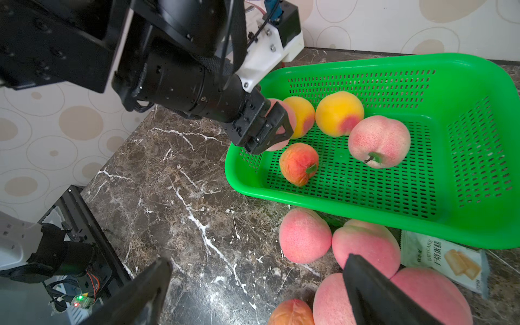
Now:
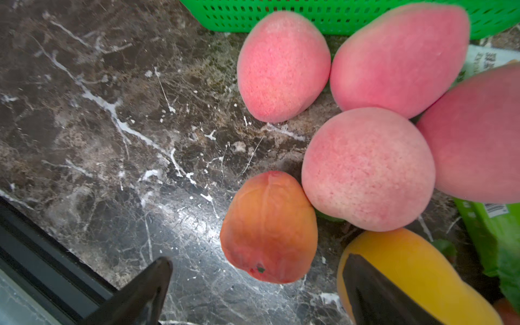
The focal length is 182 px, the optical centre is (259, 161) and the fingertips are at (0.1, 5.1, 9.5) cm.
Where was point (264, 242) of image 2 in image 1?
out of view
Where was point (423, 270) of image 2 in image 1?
out of view
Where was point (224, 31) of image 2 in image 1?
[271, 200]
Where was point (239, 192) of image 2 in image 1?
[275, 312]
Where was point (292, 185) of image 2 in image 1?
[306, 315]
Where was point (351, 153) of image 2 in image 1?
[334, 308]
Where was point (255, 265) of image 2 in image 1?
out of view
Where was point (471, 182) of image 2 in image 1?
out of view
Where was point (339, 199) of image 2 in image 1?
out of view
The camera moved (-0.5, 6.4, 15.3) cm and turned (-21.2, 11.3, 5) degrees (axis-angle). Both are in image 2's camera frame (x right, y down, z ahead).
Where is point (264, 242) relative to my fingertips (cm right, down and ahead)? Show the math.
Same point in image 1: out of view, so can't triangulate
Estimated depth ~ 11.2 cm
Right of the camera ~ 0.3 cm
Down from the camera ~ 4.6 cm
From the fingertips = (right, down, depth) - fingertips = (0.3, 4.6, 11.2) - (0.1, 5.1, 9.5) = (0.2, -0.5, 1.7) cm
Between the fingers? no
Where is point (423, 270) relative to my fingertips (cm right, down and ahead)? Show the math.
Same point in image 1: out of view, so can't triangulate
Estimated depth ~ 10.1 cm
Right of the camera ~ 9.2 cm
Down from the camera ~ 5.7 cm
From the fingertips = (right, down, depth) - fingertips = (9.2, 5.7, 10.1) - (0.1, 5.1, 9.5) = (9.1, 0.6, 0.6) cm
Between the fingers? no
